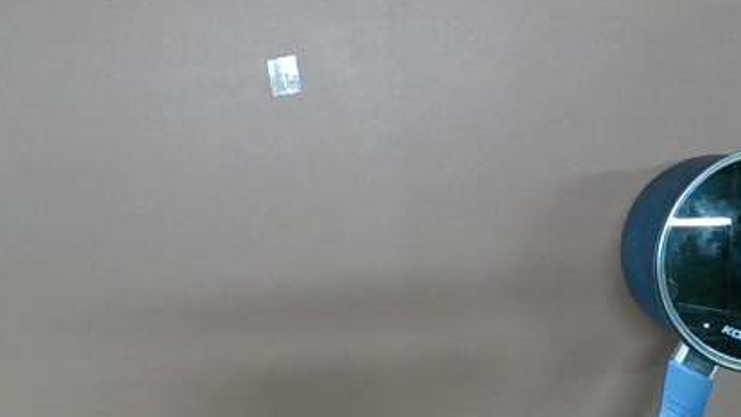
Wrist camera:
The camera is 0.59 m above the table.
